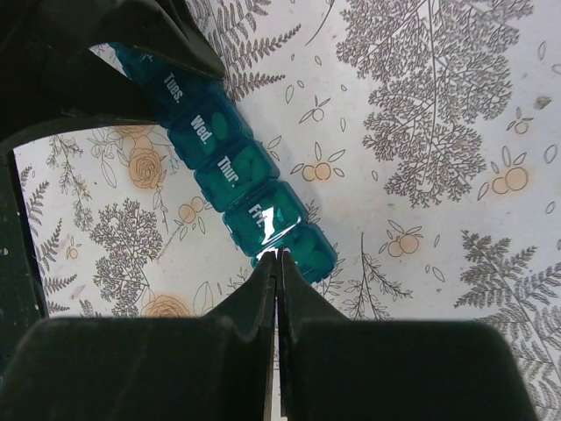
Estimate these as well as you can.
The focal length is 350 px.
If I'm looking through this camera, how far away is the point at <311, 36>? It's roughly 189 millimeters from the lens.
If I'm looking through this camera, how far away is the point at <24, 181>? It's roughly 259 millimeters from the lens.
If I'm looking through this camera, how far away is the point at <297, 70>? It's roughly 193 millimeters from the lens.
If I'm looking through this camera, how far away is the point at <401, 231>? It's roughly 185 millimeters from the lens.
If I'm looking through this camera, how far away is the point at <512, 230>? It's roughly 169 millimeters from the lens.
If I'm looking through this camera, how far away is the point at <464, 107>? It's roughly 170 millimeters from the lens.
